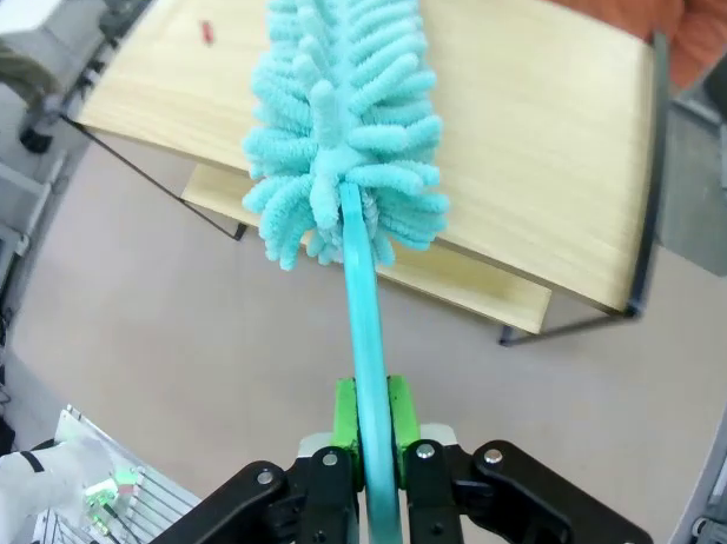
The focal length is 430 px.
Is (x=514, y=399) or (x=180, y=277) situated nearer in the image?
(x=514, y=399)

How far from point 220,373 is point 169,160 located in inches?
14.15

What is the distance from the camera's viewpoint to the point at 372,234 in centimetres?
16.0

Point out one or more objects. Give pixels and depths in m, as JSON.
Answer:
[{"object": "duster", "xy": [342, 128], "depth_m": 0.152}]

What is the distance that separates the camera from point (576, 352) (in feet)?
1.636

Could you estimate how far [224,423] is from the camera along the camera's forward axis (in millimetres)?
538

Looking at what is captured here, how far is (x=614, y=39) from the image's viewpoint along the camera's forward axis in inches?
8.85

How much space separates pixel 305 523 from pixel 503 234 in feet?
0.550

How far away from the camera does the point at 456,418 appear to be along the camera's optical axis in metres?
0.502

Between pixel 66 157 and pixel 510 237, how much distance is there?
2225 mm

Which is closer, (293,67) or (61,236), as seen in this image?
(293,67)

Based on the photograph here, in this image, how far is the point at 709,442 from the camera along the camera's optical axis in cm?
43.5

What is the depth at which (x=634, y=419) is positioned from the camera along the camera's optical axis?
0.465 m

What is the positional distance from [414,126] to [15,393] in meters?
2.296

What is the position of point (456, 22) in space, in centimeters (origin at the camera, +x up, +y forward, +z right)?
(16.2, 23.8, 6.0)

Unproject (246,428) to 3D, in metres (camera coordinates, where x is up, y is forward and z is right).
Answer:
(-0.211, 0.533, -0.158)

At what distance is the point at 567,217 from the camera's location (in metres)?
0.205

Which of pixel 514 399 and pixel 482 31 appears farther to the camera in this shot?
pixel 514 399
